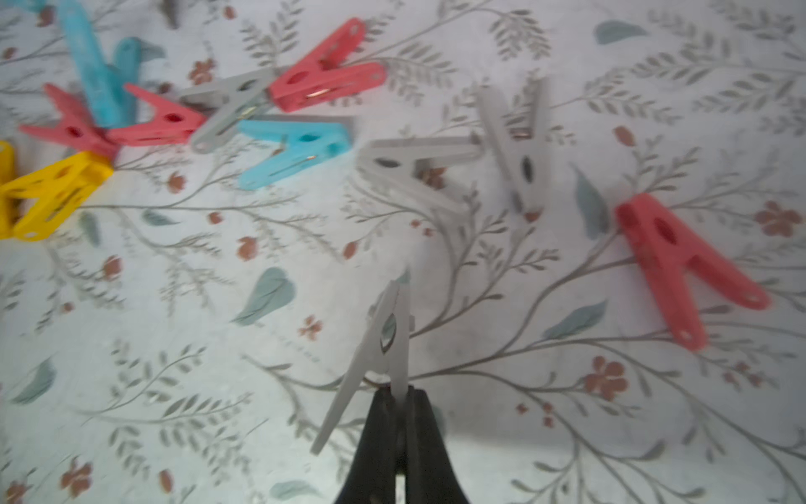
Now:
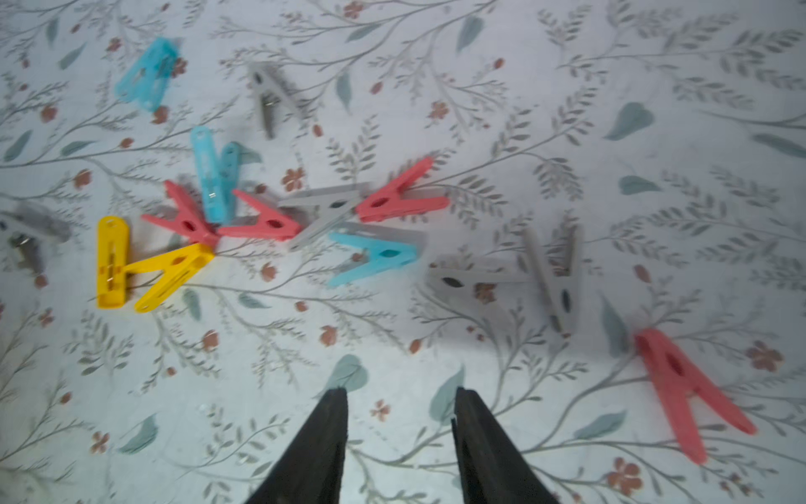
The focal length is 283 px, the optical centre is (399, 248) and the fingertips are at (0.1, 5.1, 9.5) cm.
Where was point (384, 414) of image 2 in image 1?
[315, 332]
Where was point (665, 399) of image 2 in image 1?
[654, 280]
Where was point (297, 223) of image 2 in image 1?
[200, 115]
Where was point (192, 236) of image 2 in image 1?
[78, 143]
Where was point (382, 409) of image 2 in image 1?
[313, 326]
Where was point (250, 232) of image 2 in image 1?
[145, 130]
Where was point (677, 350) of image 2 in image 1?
[669, 214]
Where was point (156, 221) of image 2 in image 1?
[35, 132]
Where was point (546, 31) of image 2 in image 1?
out of view
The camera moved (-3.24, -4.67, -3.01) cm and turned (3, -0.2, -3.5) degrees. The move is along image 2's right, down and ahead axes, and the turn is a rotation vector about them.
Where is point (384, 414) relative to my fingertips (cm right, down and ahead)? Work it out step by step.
Match in image 1: (315, 332)
Lens distortion: small
Without the rotation = (315, 332) rotated by (-3, 0.2, 3.5) degrees = (309, 343)
Disparity in x = 309 - 384 = -75 px
Pixels from centre = 309 - 399 = -90 px
Depth = (focal length × move right - pixels from centre × move ahead) / disparity = (283 × (-3.24) - (-90) × (-3.01)) / (-75) = (-916.92 - 270.9) / (-75) = -1187.82 / (-75) = 15.8 cm
Right of the camera ≈ -0.8 cm
Down from the camera ≈ 8.6 cm
Offset = (right, down, depth) - fingertips = (-0.8, 8.6, 15.8) - (0.1, 5.1, 9.5) = (-0.9, 3.5, 6.3) cm
If I closed now, would that point be between the fingertips? no
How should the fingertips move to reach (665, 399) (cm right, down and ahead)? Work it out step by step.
Match in image 1: (654, 280)
Lens distortion: small, but non-square pixels can throw off triangulation
Estimated depth ≈ 14.0 cm
Right of the camera ≈ 13.3 cm
Down from the camera ≈ 7.0 cm
Offset = (right, down, depth) - fingertips = (13.3, 7.0, 14.0) - (0.1, 5.1, 9.5) = (13.2, 1.9, 4.5) cm
If I closed now, would that point be between the fingertips? no
